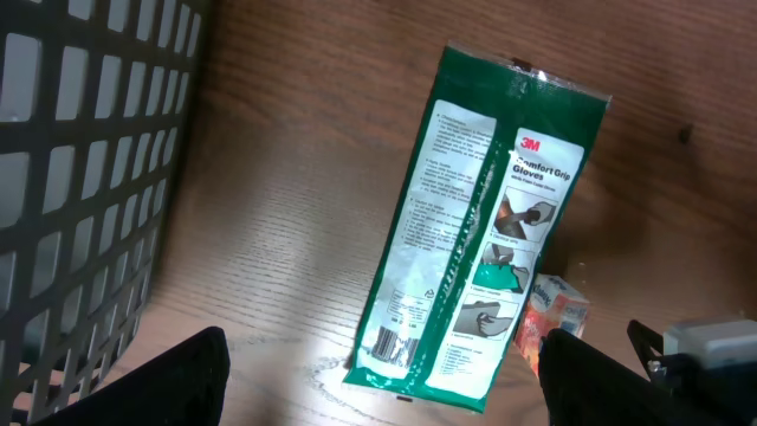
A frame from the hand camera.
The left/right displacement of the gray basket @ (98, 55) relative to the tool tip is eleven centimetres left.
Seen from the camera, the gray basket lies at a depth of fifteen centimetres.
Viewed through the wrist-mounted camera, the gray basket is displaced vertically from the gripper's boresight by six centimetres up.
